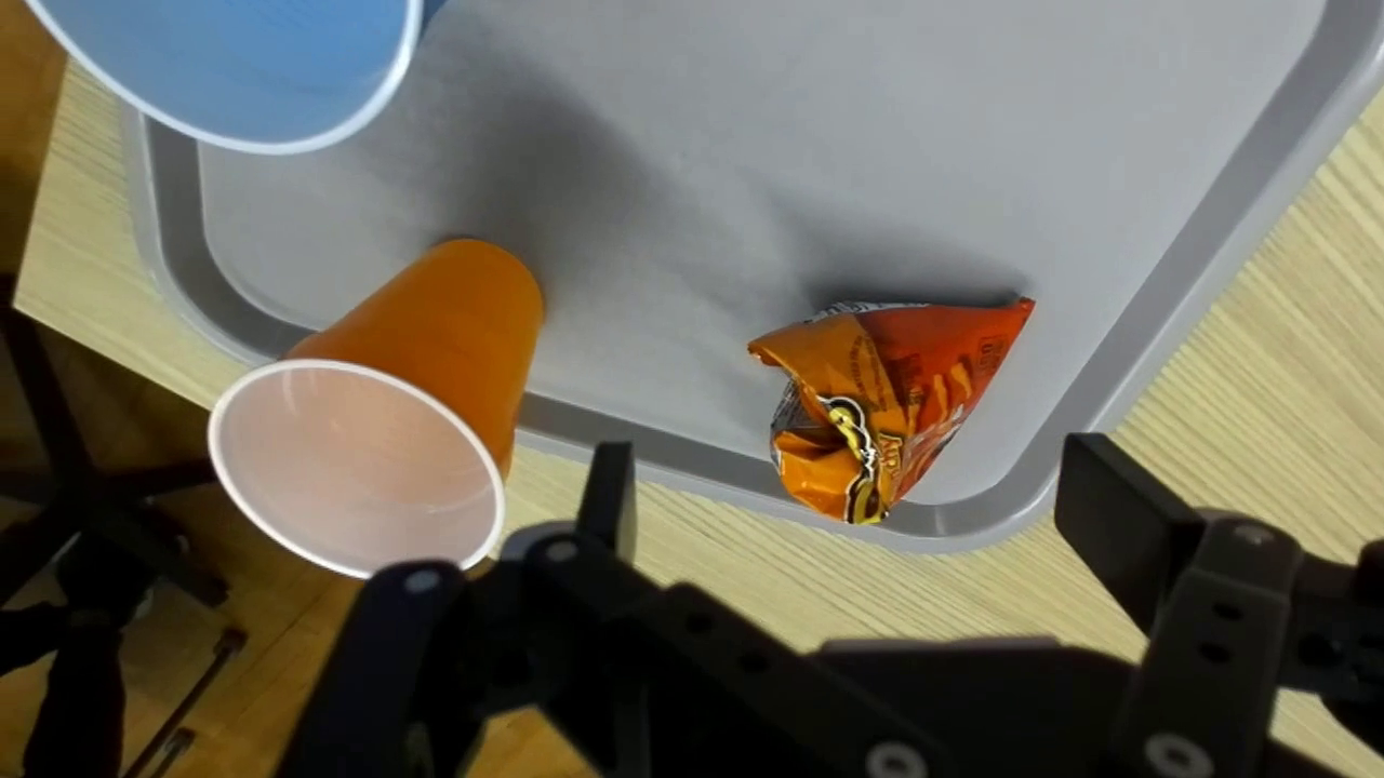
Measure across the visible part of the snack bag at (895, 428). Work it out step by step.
Physical span ≈ 7.5 cm
Endpoints: (890, 306), (899, 502)
Apparent span = √((899 - 890)² + (502 - 306)²) = 196 px
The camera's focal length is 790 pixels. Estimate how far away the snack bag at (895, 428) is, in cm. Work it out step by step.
Distance = focal length · physical span / apparent span = 790 · 7.5 / 196 = 30.2 cm
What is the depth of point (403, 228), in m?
0.328
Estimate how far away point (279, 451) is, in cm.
26.7
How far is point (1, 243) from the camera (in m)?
1.220
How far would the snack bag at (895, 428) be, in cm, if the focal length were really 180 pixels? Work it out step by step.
Distance = focal length · physical span / apparent span = 180 · 7.5 / 196 = 6.9 cm
